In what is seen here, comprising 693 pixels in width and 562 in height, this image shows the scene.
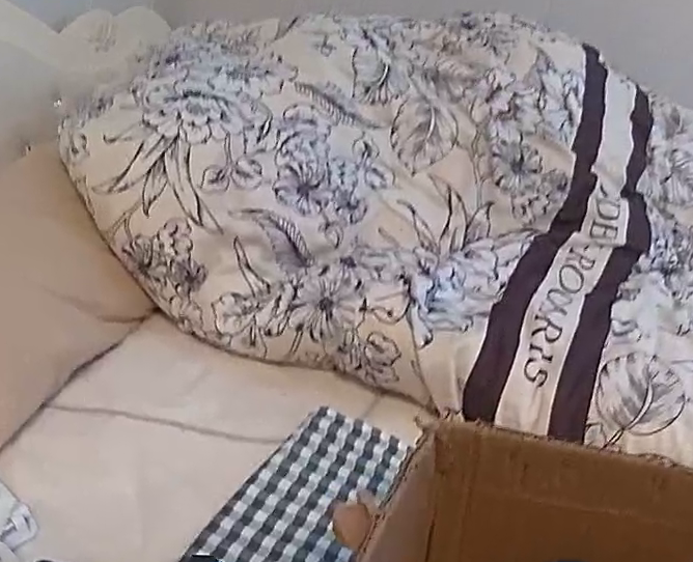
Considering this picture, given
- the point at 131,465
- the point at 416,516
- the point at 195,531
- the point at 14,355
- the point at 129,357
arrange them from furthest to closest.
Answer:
the point at 129,357
the point at 14,355
the point at 131,465
the point at 195,531
the point at 416,516

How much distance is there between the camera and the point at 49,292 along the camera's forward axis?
68.4 centimetres

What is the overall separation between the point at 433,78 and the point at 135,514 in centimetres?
64.2

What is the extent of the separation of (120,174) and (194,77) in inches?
6.33

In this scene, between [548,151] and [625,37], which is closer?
[548,151]

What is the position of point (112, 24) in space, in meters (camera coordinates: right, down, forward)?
(-0.513, -0.588, 1.278)

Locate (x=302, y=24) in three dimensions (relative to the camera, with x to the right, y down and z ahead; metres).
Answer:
(-0.066, -0.376, 0.878)

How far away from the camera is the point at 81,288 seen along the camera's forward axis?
2.329 feet

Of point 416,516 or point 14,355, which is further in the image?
point 14,355

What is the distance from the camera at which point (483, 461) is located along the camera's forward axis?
14.07 inches

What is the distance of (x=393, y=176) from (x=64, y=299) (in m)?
0.418

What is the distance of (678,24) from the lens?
1.025 m

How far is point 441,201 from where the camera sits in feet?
2.549

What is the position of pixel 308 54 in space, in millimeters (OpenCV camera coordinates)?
(-53, -307, 823)

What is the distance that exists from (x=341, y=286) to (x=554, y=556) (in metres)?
0.356

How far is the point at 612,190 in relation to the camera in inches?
30.34

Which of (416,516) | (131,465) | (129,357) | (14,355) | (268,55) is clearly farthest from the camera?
(268,55)

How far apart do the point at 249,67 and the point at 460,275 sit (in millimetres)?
401

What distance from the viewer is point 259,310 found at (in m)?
0.678

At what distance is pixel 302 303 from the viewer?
0.653 m

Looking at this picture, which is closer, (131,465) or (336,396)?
(131,465)

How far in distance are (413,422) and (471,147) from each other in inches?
14.39

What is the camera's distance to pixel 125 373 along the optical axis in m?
0.668
